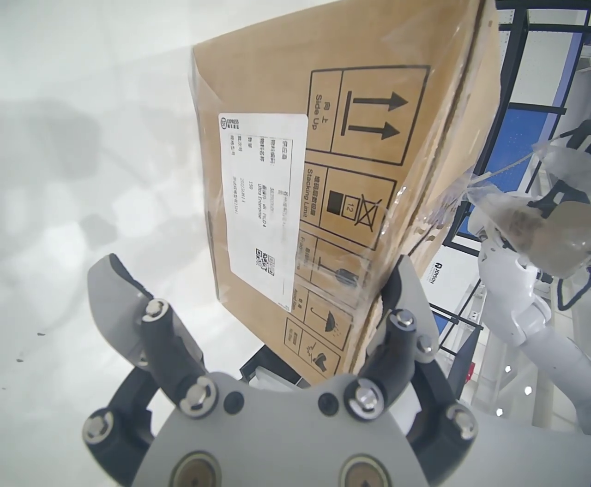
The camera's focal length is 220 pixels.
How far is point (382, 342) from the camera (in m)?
0.078
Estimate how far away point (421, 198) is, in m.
0.088
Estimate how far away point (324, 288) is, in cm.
12.7
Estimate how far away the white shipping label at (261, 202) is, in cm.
14.8
